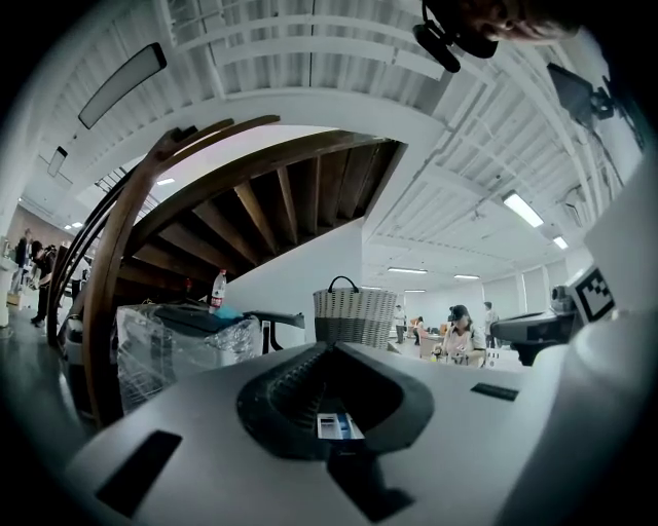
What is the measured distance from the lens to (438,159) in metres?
1.228

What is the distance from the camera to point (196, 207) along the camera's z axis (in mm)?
712

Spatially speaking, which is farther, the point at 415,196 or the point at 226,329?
the point at 415,196

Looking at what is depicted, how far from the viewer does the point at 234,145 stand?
0.791m

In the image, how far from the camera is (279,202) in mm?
1182

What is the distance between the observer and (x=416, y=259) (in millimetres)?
3810

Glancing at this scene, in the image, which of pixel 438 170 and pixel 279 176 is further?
pixel 438 170

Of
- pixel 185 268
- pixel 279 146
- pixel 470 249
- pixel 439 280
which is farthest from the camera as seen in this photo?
pixel 439 280

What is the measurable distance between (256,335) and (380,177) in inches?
72.51

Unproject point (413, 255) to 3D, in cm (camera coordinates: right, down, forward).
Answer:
(217.4, -23.2, 357.8)

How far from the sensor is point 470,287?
478.3 cm

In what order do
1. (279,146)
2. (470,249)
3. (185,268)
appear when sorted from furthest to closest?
(470,249)
(185,268)
(279,146)

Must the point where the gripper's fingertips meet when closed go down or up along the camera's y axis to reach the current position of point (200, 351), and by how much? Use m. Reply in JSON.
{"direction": "down", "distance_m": 0.256}

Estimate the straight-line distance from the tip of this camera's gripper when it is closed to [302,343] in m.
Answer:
1.468

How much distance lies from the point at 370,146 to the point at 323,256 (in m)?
1.371

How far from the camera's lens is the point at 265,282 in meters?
1.884

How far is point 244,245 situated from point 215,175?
0.832 meters

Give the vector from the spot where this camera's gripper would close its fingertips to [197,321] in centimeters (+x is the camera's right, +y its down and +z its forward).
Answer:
(-51.7, 17.1, 37.9)

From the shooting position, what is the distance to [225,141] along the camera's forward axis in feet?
2.568

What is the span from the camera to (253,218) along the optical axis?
1.120 m

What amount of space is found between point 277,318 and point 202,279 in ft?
3.135

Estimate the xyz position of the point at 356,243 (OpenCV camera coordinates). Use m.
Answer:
(0.418, -0.294, 2.174)

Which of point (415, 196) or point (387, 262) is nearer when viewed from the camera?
point (415, 196)

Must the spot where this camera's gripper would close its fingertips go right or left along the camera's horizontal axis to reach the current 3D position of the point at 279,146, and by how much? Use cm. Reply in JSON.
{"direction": "left", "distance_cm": 30.9}

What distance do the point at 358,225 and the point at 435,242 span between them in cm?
202.8

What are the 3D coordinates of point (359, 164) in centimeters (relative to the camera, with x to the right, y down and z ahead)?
(29.7, -91.5, 126.0)

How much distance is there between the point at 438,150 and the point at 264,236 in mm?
1731
